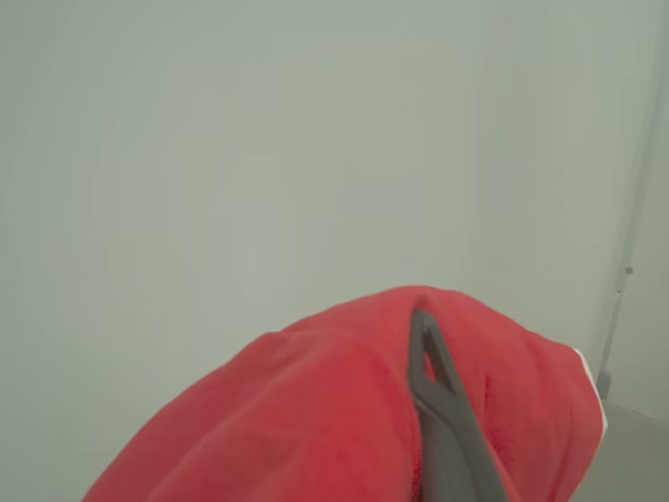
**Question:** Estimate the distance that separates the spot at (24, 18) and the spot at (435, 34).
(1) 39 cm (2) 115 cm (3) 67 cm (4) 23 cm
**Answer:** 1

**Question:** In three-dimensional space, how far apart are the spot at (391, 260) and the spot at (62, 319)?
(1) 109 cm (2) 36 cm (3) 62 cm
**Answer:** 2

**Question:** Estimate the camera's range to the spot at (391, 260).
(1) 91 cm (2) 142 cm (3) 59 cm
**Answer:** 3

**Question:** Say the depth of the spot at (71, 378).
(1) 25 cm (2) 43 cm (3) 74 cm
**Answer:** 2

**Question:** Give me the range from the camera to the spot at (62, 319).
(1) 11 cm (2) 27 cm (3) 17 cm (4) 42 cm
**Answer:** 4

